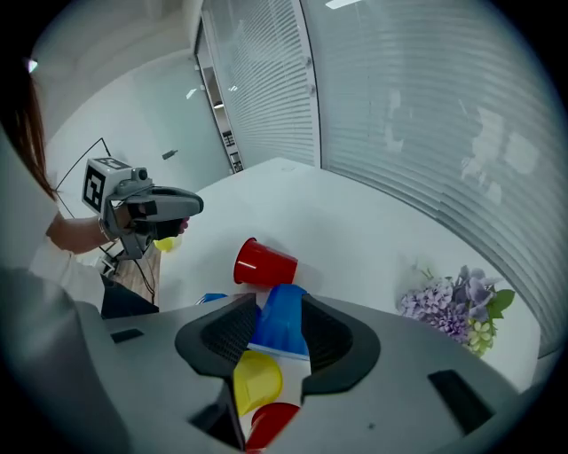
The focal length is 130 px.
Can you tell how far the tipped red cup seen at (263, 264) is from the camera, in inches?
6.6
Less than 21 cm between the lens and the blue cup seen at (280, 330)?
Yes.
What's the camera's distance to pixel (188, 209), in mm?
162
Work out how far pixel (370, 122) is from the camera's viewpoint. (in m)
0.255
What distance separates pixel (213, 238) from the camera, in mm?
305
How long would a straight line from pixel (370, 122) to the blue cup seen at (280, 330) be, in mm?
455
